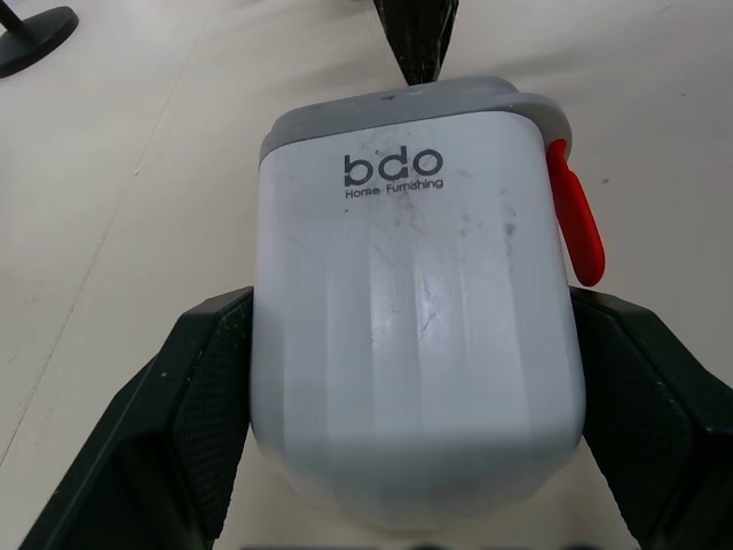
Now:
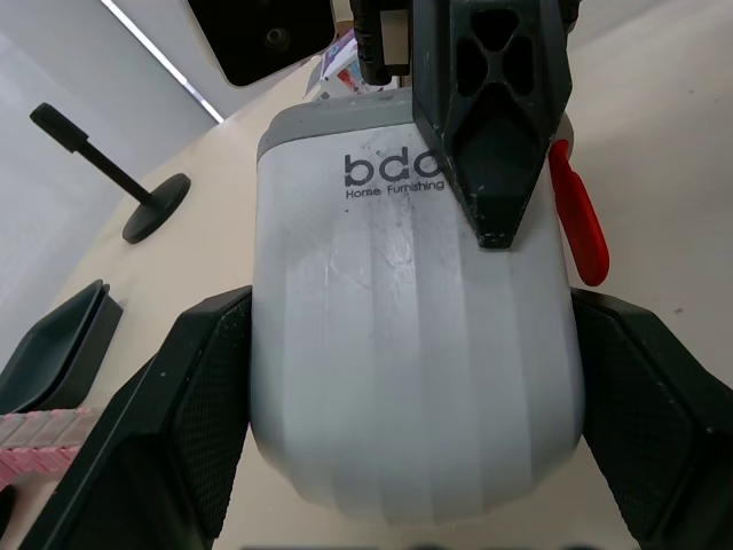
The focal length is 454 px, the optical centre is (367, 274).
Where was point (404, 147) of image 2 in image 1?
moved
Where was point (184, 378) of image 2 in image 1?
on the gripper
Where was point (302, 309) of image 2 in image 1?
moved
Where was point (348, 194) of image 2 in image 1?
moved
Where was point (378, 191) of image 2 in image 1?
moved
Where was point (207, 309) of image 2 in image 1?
on the gripper
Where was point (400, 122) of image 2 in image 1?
moved
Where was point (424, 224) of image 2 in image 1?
moved
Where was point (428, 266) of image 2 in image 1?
moved
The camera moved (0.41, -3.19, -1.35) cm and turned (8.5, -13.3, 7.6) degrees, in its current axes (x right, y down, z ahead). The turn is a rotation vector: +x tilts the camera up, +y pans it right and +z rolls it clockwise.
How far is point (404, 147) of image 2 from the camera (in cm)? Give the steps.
Same point in image 1: it moved, so can't triangulate
Depth by eye ≈ 8.6 cm
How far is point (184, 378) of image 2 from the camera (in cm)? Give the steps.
Same point in image 1: it moves with the camera, so can't triangulate
Depth by eye ≈ 6.4 cm
